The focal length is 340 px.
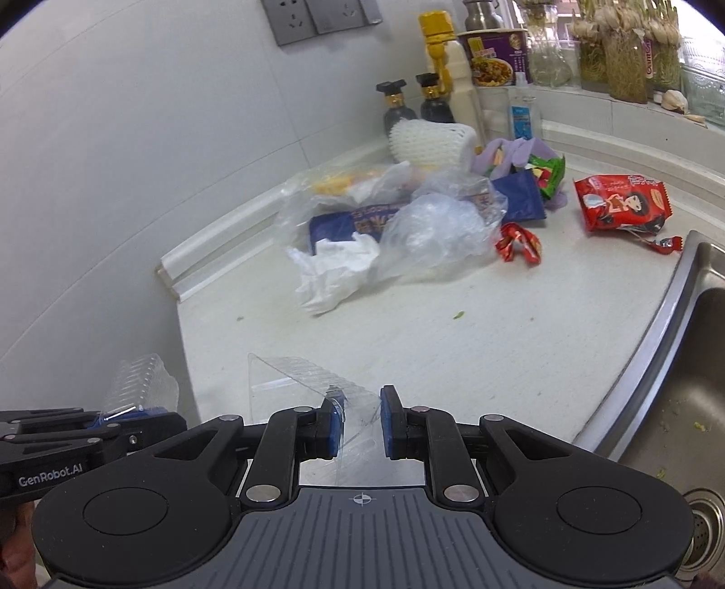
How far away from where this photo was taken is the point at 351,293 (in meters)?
0.30

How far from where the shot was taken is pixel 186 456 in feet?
0.23

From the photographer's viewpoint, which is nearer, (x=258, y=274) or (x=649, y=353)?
(x=649, y=353)

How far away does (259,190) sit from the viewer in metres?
0.43

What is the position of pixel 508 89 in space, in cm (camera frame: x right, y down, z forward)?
(21.0, -32.9, 38.6)

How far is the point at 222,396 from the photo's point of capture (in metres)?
0.26

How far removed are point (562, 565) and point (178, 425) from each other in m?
0.20

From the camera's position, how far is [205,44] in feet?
0.95

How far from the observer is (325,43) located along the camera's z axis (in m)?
0.37

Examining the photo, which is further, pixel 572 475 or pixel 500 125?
pixel 500 125

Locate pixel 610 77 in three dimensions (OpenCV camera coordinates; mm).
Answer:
(332, -320, 282)

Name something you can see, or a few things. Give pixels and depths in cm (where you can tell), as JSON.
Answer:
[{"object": "white foam net", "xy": [431, 141]}, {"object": "small red wrapper", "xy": [522, 238], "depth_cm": 26.4}, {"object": "crumpled white tissue", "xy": [335, 267], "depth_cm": 27.8}, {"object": "steel sink", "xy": [680, 363]}, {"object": "red snack bag", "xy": [621, 204], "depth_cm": 24.3}, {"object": "clear plastic bag", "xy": [435, 231]}]

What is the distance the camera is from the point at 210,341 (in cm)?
32.5

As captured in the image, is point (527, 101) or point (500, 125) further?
point (500, 125)

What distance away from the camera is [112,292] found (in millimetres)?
372

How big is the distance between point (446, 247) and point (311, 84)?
32.8 cm

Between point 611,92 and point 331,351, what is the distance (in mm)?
493

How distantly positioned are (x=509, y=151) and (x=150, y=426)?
1.356 feet
